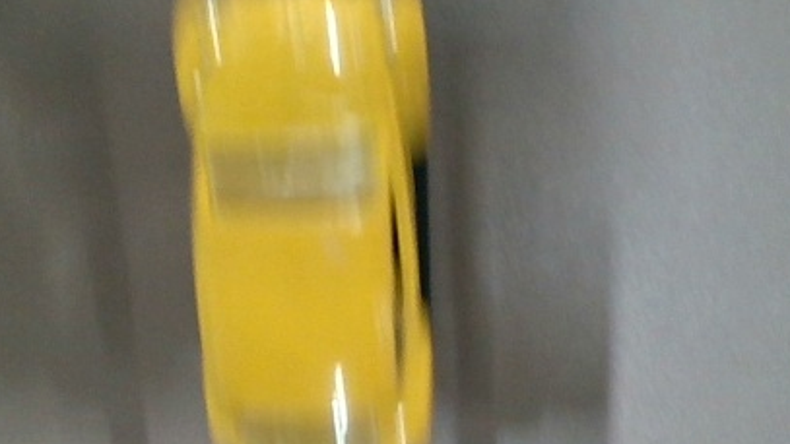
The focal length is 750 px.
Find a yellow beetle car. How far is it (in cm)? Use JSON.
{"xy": [299, 41], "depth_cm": 12.3}
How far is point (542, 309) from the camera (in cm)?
15.5
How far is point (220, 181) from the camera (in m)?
0.13
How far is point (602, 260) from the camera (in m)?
0.15
